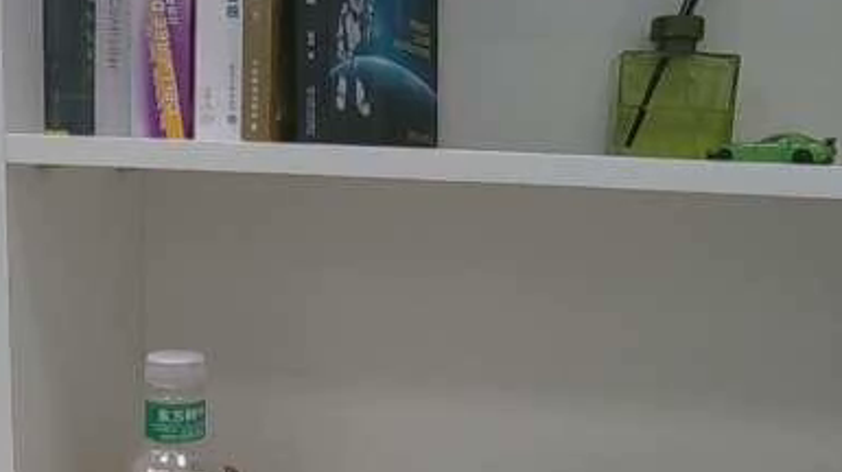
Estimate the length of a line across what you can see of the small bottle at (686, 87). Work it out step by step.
True span ≈ 9.1 cm
Endpoints: (616, 81), (736, 92)
Span in pixels = sqrt((736 - 616)^2 + (92 - 81)^2) = 121 px
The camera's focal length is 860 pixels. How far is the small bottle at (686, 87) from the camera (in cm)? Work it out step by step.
Depth = focal length * true span / span in pixels = 860 * 9.1 / 121 = 64.7 cm
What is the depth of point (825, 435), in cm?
73.6
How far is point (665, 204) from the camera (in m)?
0.649
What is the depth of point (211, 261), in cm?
77.1
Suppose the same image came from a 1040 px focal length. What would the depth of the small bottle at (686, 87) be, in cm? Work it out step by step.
Depth = focal length * true span / span in pixels = 1040 * 9.1 / 121 = 78.2 cm
